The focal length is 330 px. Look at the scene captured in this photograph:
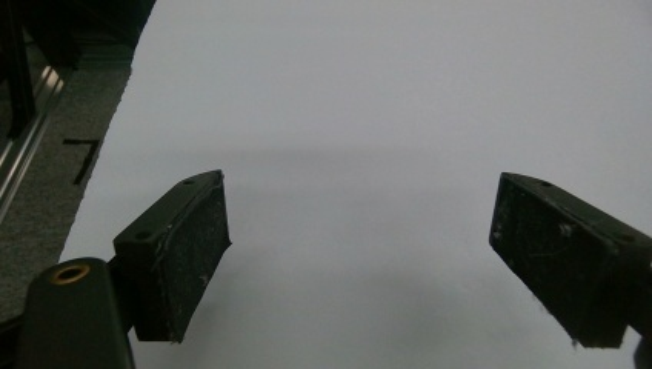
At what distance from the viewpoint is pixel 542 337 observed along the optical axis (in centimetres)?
13.3

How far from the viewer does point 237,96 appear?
0.21 metres

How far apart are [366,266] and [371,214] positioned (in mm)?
28

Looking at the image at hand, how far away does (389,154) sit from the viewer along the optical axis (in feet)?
0.61

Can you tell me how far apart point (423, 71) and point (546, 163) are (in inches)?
3.91

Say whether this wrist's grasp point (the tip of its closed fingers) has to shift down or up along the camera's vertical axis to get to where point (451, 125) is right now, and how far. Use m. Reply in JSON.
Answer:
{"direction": "up", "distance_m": 0.044}

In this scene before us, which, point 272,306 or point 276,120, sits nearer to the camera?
point 272,306

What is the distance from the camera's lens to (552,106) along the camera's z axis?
0.22 metres

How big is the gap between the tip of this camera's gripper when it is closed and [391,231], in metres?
0.05

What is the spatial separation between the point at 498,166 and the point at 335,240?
0.338 ft

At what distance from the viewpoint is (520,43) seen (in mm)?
258

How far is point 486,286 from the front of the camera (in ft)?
0.47

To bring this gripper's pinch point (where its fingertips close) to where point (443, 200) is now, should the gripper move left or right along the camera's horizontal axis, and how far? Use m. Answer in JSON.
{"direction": "right", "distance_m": 0.050}

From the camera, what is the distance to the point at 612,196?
0.571 feet

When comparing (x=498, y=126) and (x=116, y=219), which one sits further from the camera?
(x=498, y=126)

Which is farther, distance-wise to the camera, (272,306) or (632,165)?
(632,165)

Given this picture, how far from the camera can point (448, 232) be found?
0.521 ft

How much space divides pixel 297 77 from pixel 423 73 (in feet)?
0.29

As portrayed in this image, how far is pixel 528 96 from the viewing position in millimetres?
222

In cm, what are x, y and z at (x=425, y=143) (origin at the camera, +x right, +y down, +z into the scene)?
(5.7, -2.4, 19.4)

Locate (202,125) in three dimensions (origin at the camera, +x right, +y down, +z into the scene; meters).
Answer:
(-0.073, -0.035, 0.195)

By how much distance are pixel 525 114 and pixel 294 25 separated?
0.18m

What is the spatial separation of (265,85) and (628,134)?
228 millimetres

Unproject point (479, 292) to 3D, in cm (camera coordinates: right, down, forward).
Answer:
(6.5, 4.6, 14.1)

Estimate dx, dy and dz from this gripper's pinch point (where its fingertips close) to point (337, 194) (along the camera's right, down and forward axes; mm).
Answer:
(-4, -3, 56)
